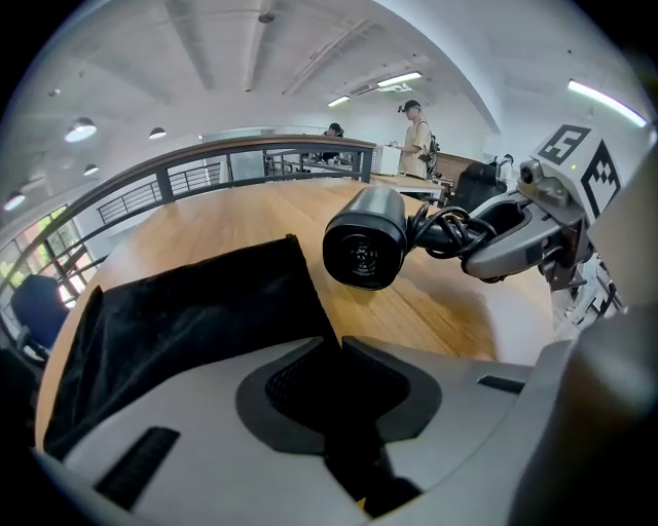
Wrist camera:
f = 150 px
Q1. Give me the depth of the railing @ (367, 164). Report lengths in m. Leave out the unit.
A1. 0.999

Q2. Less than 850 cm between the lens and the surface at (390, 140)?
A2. yes

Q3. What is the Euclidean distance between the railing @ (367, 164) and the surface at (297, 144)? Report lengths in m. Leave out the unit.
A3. 0.524

